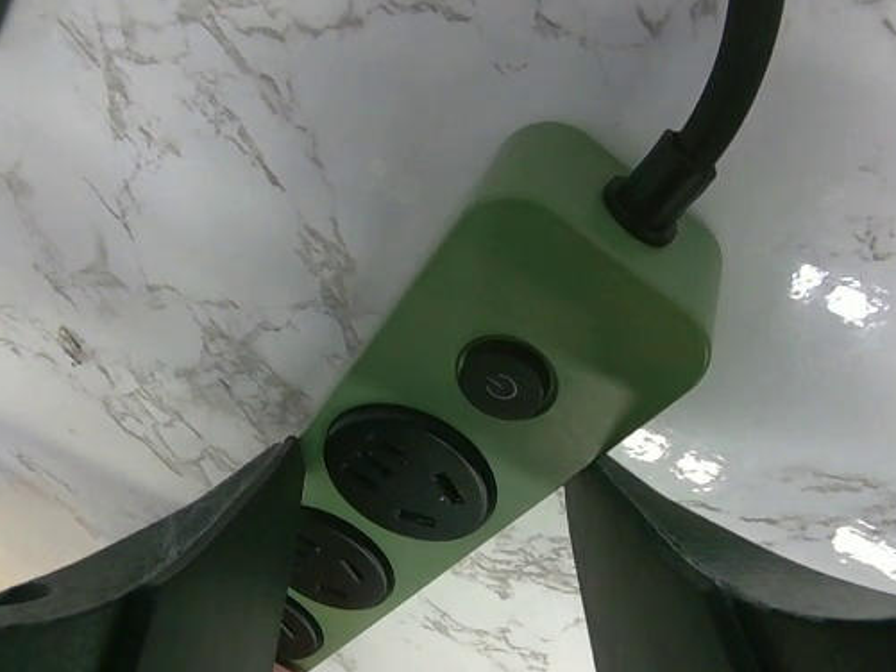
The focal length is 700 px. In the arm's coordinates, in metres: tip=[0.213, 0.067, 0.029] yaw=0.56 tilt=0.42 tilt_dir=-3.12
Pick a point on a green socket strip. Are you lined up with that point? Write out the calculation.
Green socket strip: pixel (537, 268)
Going straight down, the gripper lands at: (431, 456)
Gap right in the image ≈ 0.020 m
Gap up in the image ≈ 0.055 m
Image right, in the arm's axes = (cos(yaw), sin(yaw)) = (cos(0.56), sin(0.56)) = (0.847, 0.531)
Image up, in the arm's axes = (-sin(yaw), cos(yaw)) = (-0.531, 0.847)
Move = gap right × image right + gap up × image up = 0.020 × (0.847, 0.531) + 0.055 × (-0.531, 0.847) = (-0.012, 0.057) m
Goal = tip + move = (0.213, 0.067) + (-0.012, 0.057) = (0.201, 0.124) m
Distance to move = √((-0.012)² + 0.057²) = 0.058 m
Lined up (within 0.02 m)? 0.058 ≥ 0.02, so no
